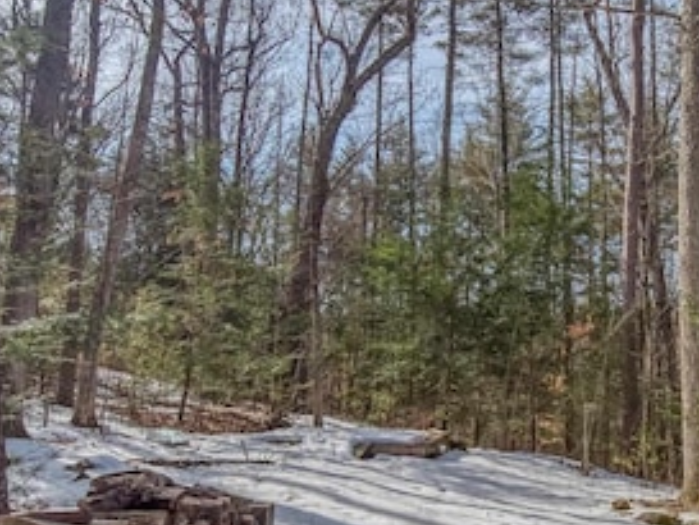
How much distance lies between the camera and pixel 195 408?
11789mm

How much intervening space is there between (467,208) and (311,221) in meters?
2.47

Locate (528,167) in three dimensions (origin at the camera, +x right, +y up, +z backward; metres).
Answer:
(2.72, 1.41, -12.51)

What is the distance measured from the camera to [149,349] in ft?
36.3

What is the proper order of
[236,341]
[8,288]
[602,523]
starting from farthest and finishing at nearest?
[236,341] → [8,288] → [602,523]

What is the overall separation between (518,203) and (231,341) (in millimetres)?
4336

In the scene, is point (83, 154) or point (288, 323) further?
point (288, 323)

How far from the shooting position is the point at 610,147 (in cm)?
1736

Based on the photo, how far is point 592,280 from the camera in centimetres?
1287

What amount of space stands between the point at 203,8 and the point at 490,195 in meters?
5.97

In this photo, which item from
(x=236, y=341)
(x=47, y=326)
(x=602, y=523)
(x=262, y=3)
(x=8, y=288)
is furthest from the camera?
(x=262, y=3)

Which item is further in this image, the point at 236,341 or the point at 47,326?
the point at 236,341

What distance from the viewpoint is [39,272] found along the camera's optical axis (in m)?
7.94

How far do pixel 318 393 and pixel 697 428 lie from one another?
5.54m

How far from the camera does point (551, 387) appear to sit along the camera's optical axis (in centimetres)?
1263

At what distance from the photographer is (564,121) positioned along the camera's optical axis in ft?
60.0

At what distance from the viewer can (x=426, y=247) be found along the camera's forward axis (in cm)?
1196

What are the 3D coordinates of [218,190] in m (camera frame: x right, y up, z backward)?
(-1.59, 0.88, -11.23)

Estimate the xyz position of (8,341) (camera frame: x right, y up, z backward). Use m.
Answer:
(-2.44, -0.61, -6.64)

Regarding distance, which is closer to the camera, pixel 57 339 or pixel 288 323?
pixel 57 339

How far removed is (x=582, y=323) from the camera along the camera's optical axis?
12297 millimetres

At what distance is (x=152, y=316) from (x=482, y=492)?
17.7ft

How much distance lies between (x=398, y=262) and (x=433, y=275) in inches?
21.5
